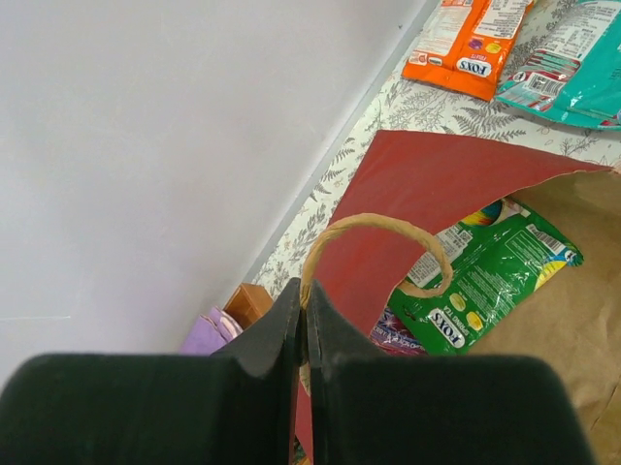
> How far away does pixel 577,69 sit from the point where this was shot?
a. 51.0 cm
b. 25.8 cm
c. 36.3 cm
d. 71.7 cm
c
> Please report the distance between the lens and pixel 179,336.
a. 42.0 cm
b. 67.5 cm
b
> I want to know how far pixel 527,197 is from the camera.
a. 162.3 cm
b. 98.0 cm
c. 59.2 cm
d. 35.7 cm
d
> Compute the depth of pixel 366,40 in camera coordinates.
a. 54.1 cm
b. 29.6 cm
a
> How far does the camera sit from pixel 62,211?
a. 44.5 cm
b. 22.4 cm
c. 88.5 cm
a
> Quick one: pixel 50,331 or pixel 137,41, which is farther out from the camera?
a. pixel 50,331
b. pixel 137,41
a
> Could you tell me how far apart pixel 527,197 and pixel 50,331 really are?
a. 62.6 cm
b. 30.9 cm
a
